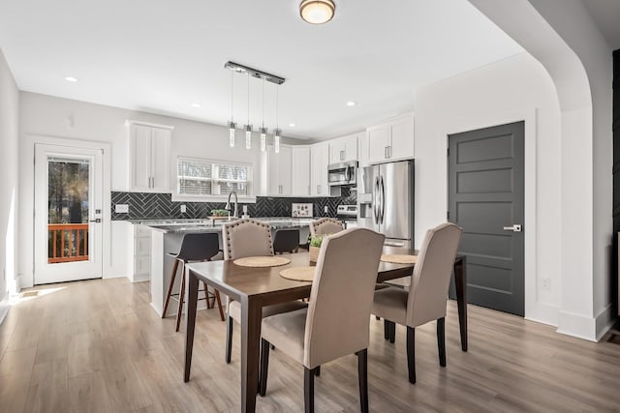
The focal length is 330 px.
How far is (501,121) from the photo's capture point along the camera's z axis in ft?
10.9

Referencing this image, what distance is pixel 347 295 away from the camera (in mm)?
1608

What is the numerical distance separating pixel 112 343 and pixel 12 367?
1.92 ft

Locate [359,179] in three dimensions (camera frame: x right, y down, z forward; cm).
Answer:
(76, -41, 504)

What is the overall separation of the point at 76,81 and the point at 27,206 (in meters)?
1.79

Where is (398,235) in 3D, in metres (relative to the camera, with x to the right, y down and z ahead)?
(1.13, 0.37, 4.21)

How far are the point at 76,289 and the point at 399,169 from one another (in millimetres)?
4413

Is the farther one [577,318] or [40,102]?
[40,102]

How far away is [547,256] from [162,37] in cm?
401

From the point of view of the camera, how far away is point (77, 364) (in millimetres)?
2258

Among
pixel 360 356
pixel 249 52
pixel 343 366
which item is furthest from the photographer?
pixel 249 52

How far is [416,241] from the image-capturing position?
4098mm

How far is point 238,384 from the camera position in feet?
6.66

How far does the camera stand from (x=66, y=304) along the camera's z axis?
3.62 metres

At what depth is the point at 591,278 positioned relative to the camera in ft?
8.95

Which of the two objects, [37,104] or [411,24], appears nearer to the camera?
[411,24]

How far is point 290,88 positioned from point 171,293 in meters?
2.75

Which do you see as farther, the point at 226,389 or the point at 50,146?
the point at 50,146

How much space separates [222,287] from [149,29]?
235 centimetres

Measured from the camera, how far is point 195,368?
7.24ft

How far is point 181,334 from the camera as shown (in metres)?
2.81

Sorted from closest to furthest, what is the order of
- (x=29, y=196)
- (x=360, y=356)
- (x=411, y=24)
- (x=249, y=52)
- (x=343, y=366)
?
1. (x=360, y=356)
2. (x=343, y=366)
3. (x=411, y=24)
4. (x=249, y=52)
5. (x=29, y=196)

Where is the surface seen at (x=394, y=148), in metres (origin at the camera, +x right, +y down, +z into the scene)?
(1.15, -0.79, 4.51)
